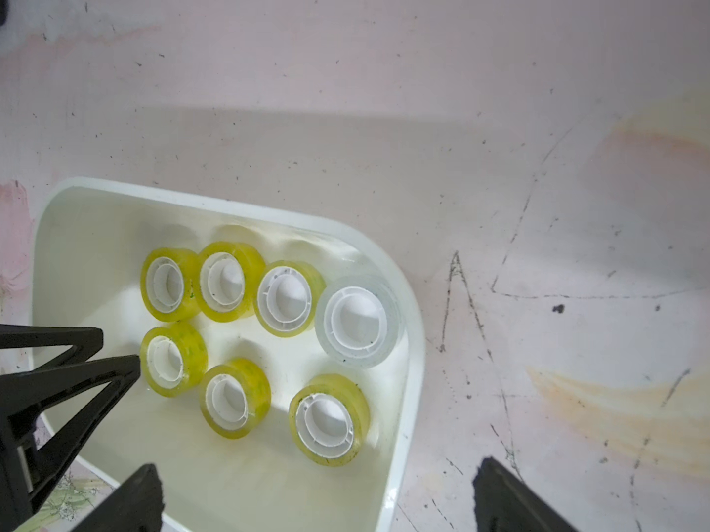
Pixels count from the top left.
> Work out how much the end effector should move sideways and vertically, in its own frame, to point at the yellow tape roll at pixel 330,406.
0.9 cm right, 6.4 cm down
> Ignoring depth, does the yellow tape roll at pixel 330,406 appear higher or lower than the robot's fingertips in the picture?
higher
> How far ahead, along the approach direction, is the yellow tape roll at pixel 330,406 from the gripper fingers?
9.2 cm
